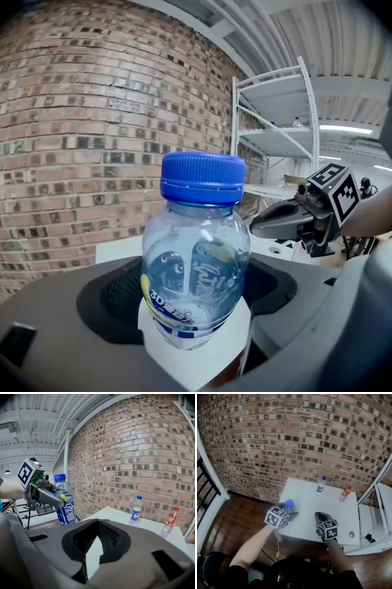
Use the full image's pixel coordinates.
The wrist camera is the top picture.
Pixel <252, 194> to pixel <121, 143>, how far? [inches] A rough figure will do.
57
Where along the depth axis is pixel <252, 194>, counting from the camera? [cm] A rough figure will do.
141
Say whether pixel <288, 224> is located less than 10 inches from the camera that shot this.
Yes.
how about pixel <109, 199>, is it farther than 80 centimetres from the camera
No.
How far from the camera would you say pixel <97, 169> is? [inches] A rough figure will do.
16
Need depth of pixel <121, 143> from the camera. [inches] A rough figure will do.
17
